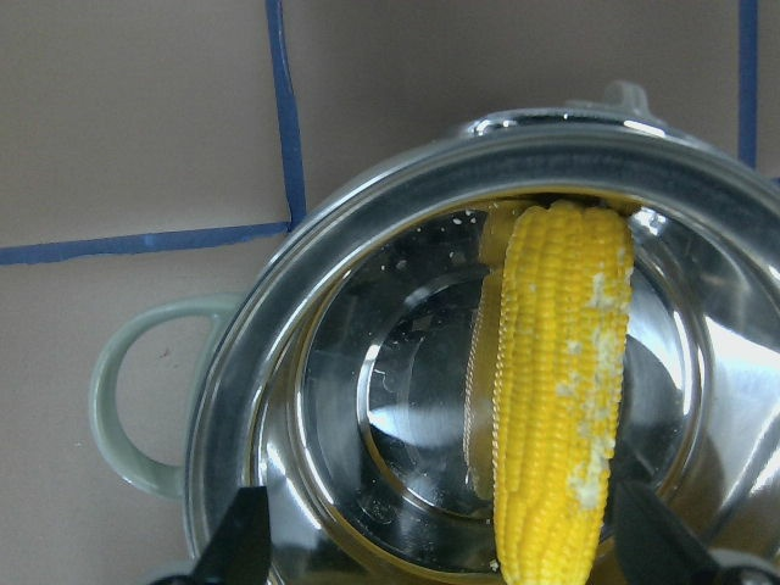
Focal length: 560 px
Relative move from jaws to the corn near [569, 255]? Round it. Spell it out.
Right: five centimetres, up: seven centimetres and forward: five centimetres
